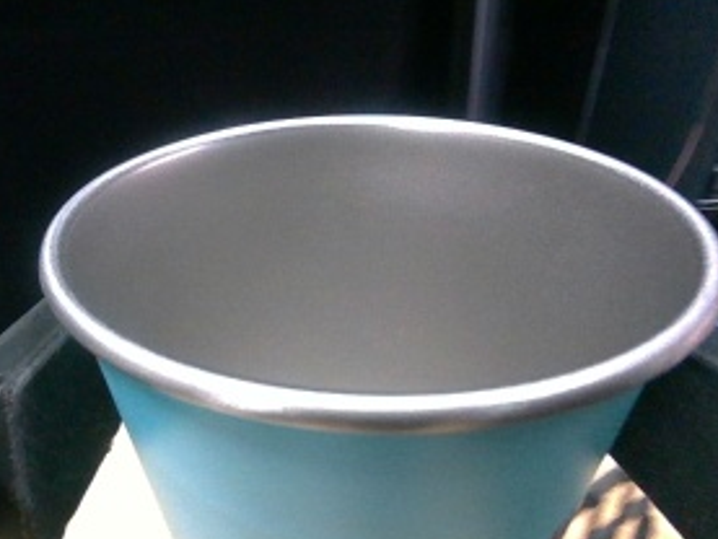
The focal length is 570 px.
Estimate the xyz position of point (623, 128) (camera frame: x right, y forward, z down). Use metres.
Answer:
(0.568, 1.302, -0.306)

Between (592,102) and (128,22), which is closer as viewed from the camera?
(128,22)

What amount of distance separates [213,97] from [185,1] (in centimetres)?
18.8

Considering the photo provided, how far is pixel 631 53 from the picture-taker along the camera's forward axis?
48.93 inches

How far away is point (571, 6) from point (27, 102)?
3.717ft

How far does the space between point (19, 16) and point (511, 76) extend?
1.077 m

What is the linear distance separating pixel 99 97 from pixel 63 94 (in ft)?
0.216

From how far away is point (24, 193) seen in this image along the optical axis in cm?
101.7

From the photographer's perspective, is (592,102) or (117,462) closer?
(117,462)

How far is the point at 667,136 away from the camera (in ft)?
4.123

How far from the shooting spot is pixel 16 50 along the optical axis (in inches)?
36.80

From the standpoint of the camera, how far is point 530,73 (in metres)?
1.396

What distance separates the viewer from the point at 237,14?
1138 mm

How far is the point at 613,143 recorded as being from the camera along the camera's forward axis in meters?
1.329

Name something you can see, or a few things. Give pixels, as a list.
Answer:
- teal-blue outer wall (353, 488)

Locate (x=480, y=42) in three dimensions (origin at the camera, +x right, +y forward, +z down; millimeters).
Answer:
(273, 1337, -518)

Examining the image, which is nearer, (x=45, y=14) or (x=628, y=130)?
(x=45, y=14)

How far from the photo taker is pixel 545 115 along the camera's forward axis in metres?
1.391
